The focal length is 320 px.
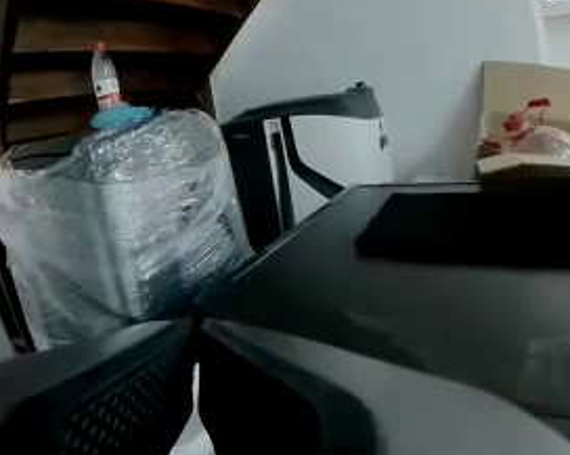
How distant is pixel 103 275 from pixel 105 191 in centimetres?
17.4

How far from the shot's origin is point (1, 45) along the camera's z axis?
693 mm

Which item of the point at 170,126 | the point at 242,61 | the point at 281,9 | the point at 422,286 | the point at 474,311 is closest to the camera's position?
the point at 474,311

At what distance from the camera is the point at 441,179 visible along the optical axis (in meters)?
1.32

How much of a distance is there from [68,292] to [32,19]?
106.2 cm

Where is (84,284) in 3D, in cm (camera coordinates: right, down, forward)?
(-39.9, 13.1, 56.6)

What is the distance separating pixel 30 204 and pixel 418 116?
5.038 feet

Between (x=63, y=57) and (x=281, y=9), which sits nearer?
(x=63, y=57)

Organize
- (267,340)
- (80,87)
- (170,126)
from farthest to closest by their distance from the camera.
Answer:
(80,87), (170,126), (267,340)

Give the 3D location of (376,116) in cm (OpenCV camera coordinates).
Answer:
(36.0, -41.0, 117.9)

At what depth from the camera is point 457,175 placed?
1433mm

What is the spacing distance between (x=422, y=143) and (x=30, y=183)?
1539 millimetres

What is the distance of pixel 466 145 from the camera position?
1367 mm

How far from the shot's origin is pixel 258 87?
1.71m

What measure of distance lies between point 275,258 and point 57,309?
0.54 metres

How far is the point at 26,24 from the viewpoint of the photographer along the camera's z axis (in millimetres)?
761

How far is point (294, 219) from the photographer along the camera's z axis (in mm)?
1223

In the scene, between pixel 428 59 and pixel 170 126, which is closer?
pixel 170 126

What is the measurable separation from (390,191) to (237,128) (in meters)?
0.76

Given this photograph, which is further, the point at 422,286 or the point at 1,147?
the point at 1,147

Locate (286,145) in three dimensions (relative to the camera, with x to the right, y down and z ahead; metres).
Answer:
(0.010, -0.298, 1.149)

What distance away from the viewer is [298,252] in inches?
17.99

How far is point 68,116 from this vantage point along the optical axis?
4.397 ft
